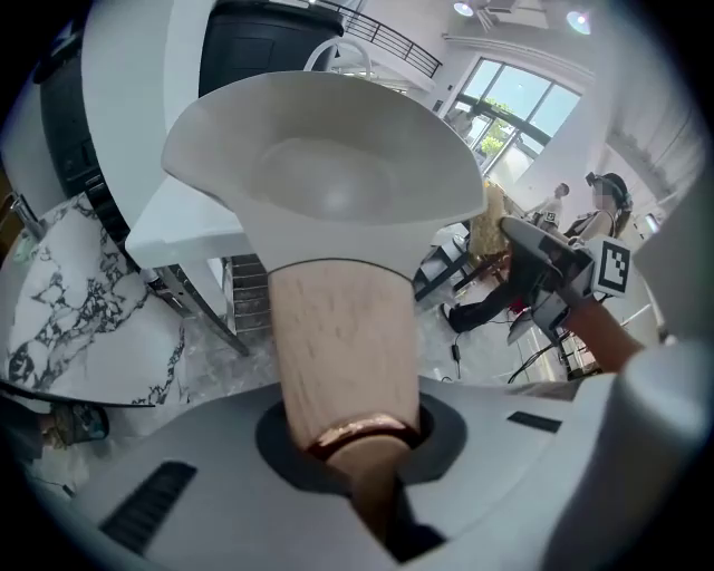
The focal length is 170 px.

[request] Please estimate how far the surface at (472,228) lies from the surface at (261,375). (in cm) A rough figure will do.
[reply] Around 100 centimetres.
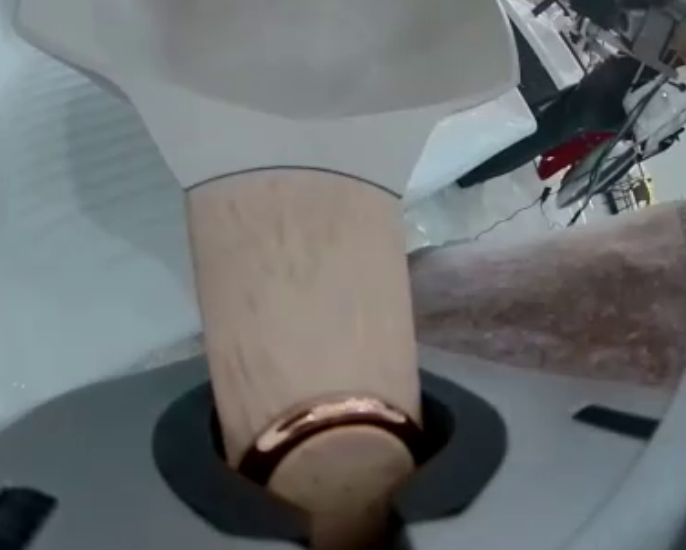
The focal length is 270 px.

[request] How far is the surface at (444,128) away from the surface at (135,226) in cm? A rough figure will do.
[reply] Around 31 centimetres.
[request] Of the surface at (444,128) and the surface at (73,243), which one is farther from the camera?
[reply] The surface at (444,128).
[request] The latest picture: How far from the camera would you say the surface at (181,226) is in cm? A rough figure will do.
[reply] Around 16 centimetres.
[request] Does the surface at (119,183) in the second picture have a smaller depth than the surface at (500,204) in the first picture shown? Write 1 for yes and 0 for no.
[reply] 1
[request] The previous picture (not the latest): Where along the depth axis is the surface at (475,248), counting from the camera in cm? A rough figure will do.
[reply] Around 20 centimetres.
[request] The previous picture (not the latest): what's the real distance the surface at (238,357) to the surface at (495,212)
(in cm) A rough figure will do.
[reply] Around 108 centimetres.
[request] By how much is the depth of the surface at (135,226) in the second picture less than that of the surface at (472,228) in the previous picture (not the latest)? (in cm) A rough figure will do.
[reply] 6 centimetres.
